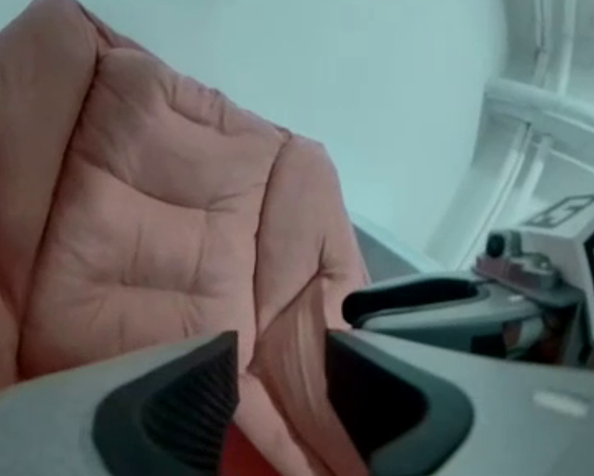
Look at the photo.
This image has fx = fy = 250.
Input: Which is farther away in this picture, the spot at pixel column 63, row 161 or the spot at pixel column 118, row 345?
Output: The spot at pixel column 118, row 345.
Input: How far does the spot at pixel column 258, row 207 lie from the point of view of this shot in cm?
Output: 47.4 cm.
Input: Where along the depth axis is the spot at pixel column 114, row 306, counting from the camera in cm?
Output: 28.2 cm.
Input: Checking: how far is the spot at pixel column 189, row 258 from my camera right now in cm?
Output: 37.4 cm.
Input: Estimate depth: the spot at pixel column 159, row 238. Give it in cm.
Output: 34.3 cm.
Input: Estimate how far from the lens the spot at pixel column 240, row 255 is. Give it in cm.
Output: 42.8 cm.
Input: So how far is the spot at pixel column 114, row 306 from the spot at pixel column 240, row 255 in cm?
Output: 21.7 cm.
